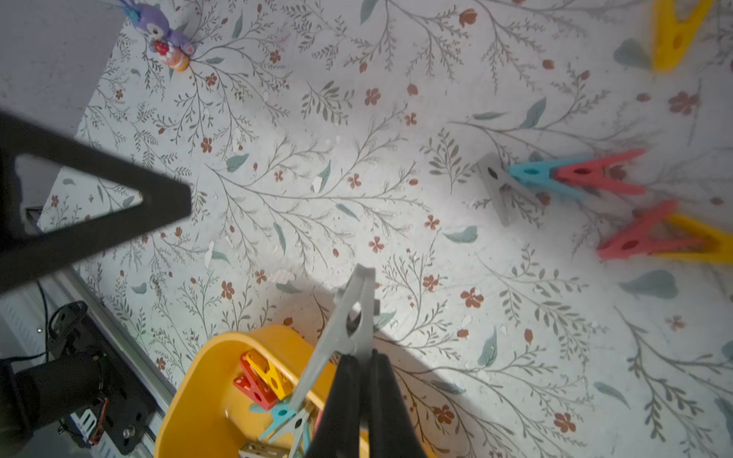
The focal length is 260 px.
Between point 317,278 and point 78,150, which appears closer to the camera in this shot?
point 78,150

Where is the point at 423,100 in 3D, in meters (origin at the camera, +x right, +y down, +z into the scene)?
(0.057, -0.108, 0.240)

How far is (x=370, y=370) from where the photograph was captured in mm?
88

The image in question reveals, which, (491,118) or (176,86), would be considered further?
(176,86)

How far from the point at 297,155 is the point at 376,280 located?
0.484 ft

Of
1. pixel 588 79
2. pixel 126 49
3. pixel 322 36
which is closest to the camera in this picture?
pixel 588 79

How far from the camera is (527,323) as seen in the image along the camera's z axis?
0.21 m

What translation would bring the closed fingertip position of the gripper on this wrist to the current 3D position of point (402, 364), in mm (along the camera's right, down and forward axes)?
(36, 67, 137)

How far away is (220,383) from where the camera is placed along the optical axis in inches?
10.25

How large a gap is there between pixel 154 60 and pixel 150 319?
32.1 centimetres

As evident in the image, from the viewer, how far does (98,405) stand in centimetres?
32.1

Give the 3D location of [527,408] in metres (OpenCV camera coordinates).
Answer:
(0.131, 0.136, 0.203)

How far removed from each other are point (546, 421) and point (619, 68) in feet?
0.86

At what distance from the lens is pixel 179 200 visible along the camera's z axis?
0.11 m

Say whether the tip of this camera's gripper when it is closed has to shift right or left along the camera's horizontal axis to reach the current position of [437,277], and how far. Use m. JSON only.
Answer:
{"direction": "right", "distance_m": 0.065}

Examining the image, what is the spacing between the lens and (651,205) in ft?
0.62

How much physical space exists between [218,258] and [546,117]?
0.35 meters

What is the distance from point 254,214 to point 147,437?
0.29m

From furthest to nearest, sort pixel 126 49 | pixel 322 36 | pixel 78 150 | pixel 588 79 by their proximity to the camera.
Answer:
pixel 126 49 → pixel 322 36 → pixel 588 79 → pixel 78 150

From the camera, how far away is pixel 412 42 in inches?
9.70

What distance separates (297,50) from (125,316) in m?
0.38

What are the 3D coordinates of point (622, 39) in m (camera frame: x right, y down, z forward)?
(0.202, -0.134, 0.199)

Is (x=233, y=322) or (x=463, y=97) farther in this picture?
(x=233, y=322)

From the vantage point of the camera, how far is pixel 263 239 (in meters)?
0.28

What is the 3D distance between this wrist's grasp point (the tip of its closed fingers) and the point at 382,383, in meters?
0.02

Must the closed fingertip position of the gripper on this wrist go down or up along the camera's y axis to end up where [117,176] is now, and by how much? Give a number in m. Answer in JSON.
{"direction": "up", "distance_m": 0.067}

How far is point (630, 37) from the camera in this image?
0.20 meters
